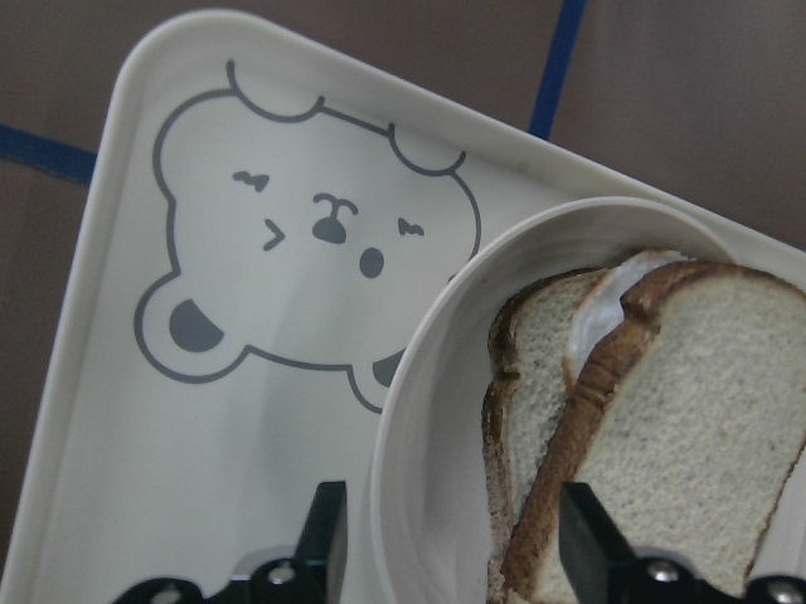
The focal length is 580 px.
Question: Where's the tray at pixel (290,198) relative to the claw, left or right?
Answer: left

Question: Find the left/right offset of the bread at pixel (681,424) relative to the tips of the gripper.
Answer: right 0.088 metres

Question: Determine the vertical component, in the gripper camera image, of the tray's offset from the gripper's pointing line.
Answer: up 0.089 metres

